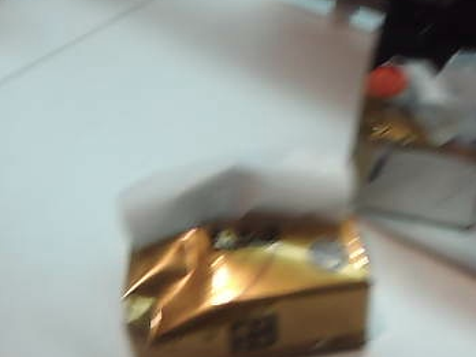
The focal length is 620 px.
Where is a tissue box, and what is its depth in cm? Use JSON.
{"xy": [253, 289], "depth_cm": 32.4}
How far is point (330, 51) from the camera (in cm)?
56.8
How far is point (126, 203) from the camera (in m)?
0.338
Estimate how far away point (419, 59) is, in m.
0.388
